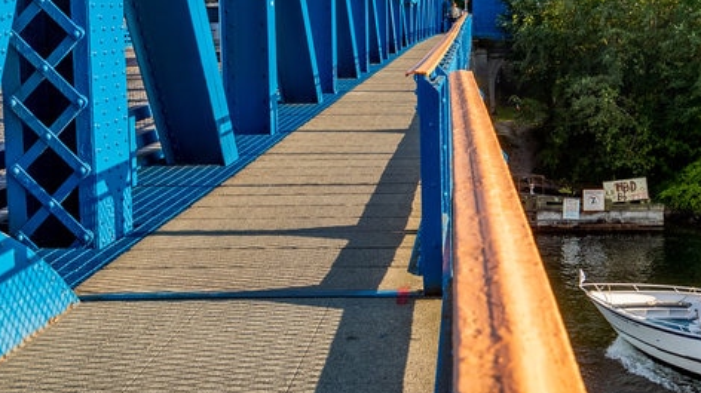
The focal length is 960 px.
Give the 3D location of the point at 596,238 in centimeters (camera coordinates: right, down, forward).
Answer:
(822, 140, 3170)

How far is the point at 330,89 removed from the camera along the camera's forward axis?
1669 centimetres

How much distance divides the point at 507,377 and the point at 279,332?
11.0 feet

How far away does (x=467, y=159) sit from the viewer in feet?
9.11

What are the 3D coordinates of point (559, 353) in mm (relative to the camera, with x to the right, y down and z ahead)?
(250, 187, 1150)

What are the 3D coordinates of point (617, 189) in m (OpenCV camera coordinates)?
(9.33, -0.24, 32.98)

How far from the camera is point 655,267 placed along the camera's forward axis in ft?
89.9

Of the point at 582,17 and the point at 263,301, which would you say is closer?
the point at 263,301

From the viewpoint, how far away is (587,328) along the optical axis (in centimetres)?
2174

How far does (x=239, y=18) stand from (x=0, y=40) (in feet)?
21.8

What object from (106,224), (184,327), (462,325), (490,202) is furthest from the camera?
(106,224)

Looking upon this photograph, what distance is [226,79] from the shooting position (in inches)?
441

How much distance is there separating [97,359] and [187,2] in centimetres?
385

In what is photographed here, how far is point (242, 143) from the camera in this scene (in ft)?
35.2

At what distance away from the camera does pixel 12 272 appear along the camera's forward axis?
4251mm

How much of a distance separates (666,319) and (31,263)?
1688 cm

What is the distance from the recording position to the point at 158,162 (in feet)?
30.7

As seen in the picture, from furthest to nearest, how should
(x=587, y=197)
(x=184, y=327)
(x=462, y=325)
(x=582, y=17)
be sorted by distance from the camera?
(x=582, y=17) → (x=587, y=197) → (x=184, y=327) → (x=462, y=325)

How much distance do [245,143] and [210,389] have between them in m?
7.13

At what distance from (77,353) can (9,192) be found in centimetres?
206

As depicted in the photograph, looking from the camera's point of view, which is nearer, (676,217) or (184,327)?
(184,327)

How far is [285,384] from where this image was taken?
12.4 ft
